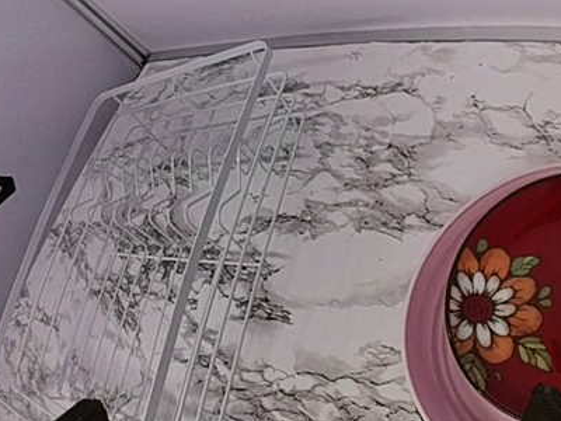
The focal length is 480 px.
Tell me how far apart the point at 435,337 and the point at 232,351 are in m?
0.23

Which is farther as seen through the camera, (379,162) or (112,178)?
(112,178)

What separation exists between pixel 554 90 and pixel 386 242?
7.93 inches

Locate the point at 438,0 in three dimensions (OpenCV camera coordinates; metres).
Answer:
(0.167, -0.223, 0.463)

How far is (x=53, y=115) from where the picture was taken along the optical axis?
0.82m

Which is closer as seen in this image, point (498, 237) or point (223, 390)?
point (498, 237)

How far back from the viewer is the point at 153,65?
841 millimetres

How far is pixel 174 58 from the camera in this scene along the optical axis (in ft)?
2.66

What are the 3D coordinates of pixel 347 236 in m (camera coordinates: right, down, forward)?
(0.059, 0.023, 0.427)

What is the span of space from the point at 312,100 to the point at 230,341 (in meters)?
0.28

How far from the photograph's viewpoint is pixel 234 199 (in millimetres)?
536

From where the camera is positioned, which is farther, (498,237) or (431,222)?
(431,222)

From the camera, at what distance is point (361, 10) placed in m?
0.54

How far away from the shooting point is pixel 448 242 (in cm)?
29.4

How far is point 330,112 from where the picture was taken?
0.51 metres

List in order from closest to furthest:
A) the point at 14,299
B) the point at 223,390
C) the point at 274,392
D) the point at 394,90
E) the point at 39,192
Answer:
1. the point at 274,392
2. the point at 223,390
3. the point at 394,90
4. the point at 14,299
5. the point at 39,192

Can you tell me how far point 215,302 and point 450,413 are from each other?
0.29 meters

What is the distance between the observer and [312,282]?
1.398ft

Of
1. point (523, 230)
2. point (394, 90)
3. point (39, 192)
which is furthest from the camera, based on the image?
point (39, 192)

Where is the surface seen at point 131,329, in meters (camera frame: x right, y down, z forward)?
(-0.175, 0.139, 0.538)

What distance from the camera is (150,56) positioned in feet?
2.93

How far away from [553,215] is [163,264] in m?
0.42

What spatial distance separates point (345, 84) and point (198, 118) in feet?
0.76
